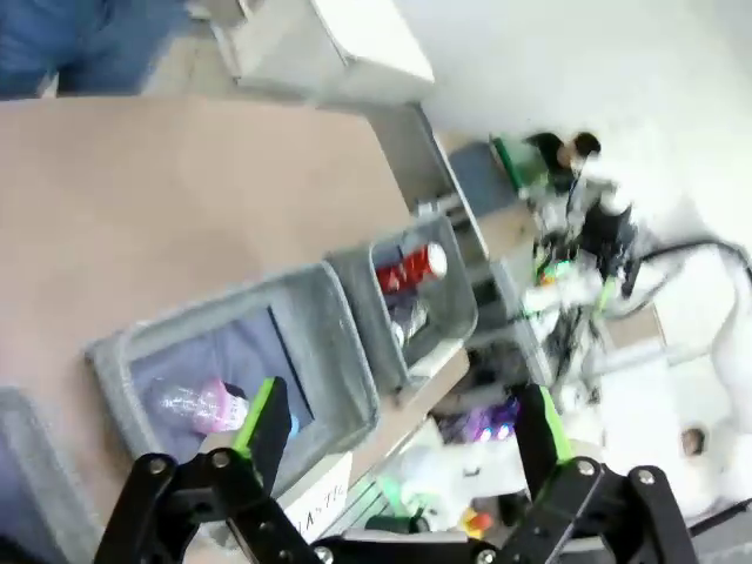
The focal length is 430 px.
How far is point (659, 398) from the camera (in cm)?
149.6
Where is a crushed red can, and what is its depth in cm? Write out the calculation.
Position in the image: (424, 263)
Endpoints: (407, 255), (417, 284)
Span in pixels = √((417 − 407)² + (284 − 255)²) = 31 px
True span ≈ 5.1 cm
Distance from the camera = focal length × true span ÷ span in pixels = 430 × 5.1 ÷ 31 = 70.7 cm
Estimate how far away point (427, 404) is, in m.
0.745
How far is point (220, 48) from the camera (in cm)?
184.1
